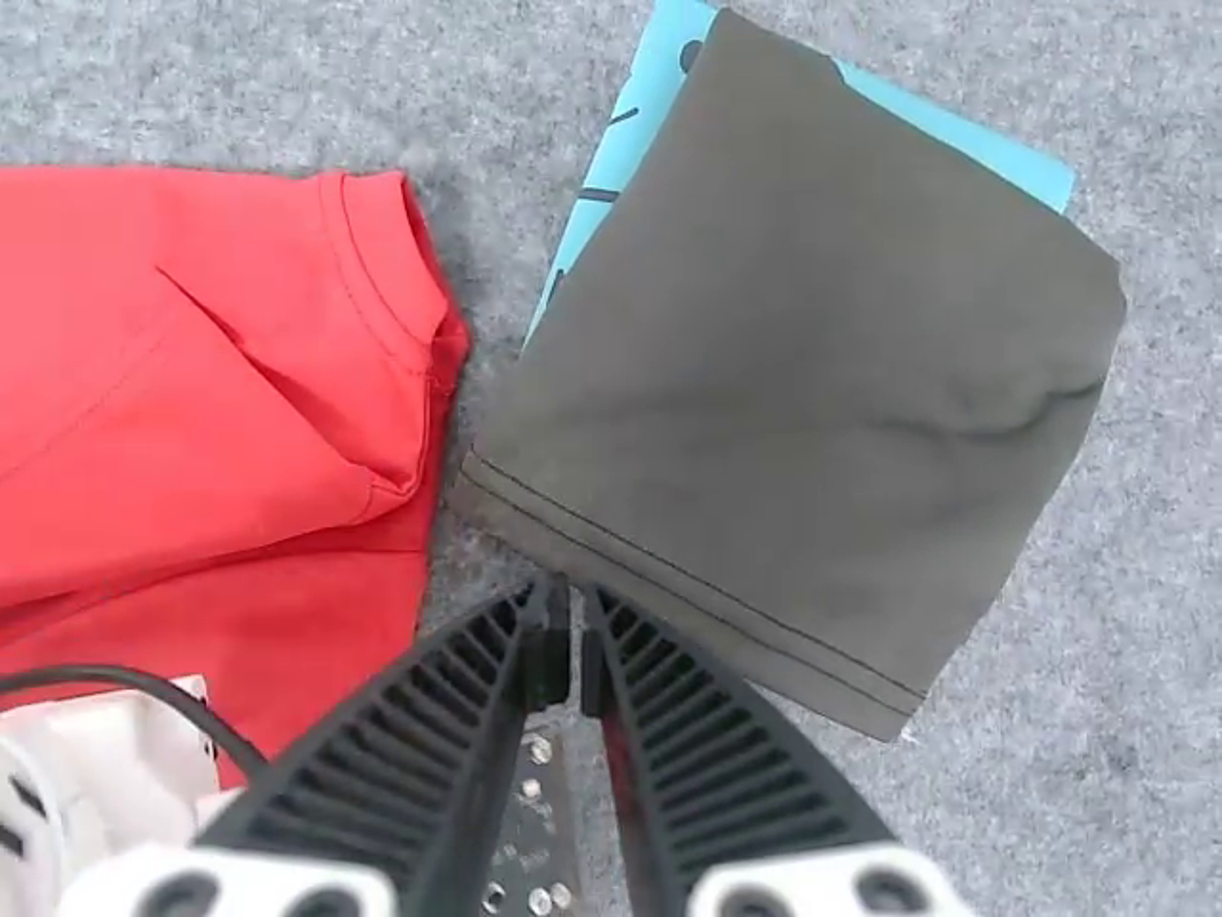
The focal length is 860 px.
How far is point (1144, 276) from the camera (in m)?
0.351
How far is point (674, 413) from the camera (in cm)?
25.2
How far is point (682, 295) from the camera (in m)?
0.254
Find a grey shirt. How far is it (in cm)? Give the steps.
Location: (804, 421)
Edges: (554, 262), (1055, 489)
Apparent span = sqrt((1055 - 554)^2 + (489 - 262)^2) = 550 px
Physical span ≈ 16.8 cm
Depth = focal length * physical span / apparent span = 860 * 16.8 / 550 = 26.3 cm
